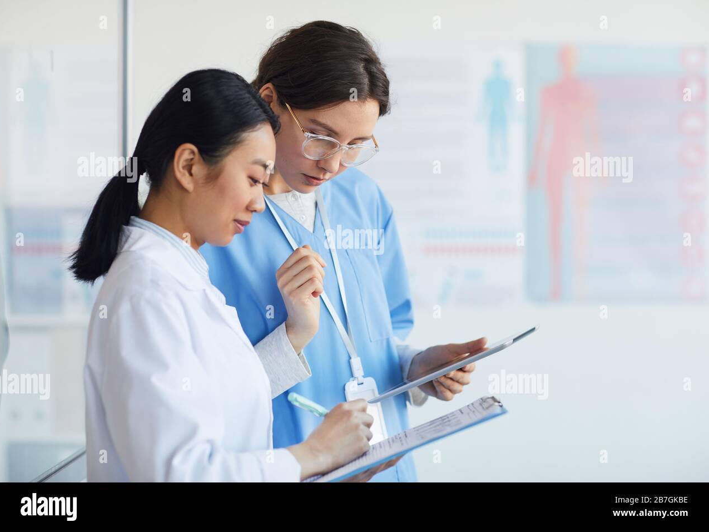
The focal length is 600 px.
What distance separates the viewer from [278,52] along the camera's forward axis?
1285 mm

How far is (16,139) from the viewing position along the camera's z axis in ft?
5.95

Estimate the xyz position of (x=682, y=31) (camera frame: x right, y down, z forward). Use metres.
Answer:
(1.48, -1.06, 2.70)

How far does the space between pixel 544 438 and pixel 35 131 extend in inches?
96.3

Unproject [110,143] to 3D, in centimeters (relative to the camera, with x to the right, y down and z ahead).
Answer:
(-92, -46, 225)

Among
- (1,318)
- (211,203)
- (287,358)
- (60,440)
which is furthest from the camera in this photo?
(60,440)

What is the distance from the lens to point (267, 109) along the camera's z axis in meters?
0.98

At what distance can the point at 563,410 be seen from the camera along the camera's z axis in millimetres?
2780

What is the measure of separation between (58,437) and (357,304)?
121 cm

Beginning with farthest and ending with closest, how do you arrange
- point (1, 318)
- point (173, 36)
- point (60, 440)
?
point (173, 36) → point (60, 440) → point (1, 318)

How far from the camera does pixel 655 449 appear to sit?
9.25 ft

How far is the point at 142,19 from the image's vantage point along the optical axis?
2.50m

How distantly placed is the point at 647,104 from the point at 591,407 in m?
1.41

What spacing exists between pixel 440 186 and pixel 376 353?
1.44 m

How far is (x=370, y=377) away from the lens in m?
1.35

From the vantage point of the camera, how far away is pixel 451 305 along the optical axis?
272cm

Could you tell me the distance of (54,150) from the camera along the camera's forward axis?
205cm

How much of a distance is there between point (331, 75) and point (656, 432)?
247 centimetres

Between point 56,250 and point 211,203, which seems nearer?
point 211,203

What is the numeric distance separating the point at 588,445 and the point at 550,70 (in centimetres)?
173

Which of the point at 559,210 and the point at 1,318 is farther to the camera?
the point at 559,210

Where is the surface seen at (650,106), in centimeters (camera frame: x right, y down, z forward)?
(134, -72, 269)

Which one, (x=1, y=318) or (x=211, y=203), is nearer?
(x=211, y=203)
